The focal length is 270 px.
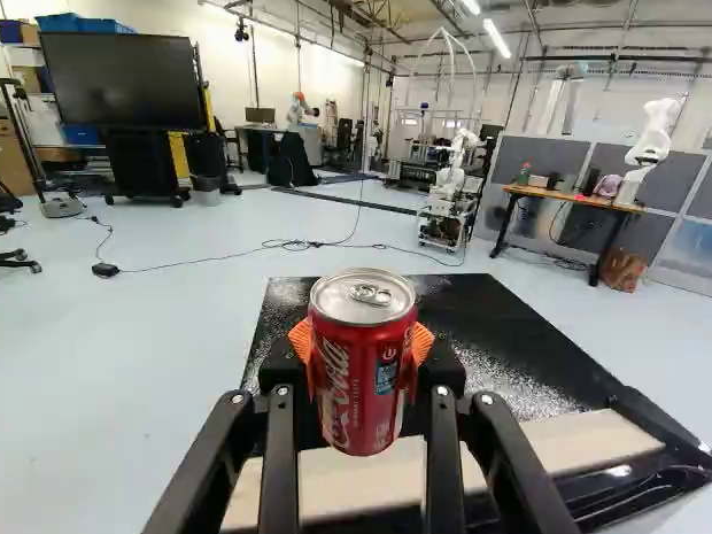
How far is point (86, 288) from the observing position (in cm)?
186.8

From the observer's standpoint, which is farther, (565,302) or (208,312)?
(565,302)

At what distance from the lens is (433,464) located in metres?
0.093

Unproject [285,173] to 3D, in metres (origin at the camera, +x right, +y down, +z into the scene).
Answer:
(-1.384, -1.813, 5.548)

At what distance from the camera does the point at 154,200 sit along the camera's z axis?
4.088 meters

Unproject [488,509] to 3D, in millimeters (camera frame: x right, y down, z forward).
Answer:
(108, 198, 210)

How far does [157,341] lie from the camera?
1454 millimetres

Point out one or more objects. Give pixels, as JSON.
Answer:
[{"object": "red drink can", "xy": [357, 382]}]

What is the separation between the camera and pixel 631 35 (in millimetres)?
5003

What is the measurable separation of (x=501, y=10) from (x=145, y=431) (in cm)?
860.6

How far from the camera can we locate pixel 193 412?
3.592 ft

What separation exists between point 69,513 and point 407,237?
311.0 centimetres

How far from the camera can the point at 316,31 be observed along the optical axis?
242.19 inches

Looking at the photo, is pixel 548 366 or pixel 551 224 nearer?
pixel 548 366

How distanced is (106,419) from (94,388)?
0.686 ft

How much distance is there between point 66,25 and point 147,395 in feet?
14.443

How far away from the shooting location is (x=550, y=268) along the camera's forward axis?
9.020ft

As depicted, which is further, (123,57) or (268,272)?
(123,57)
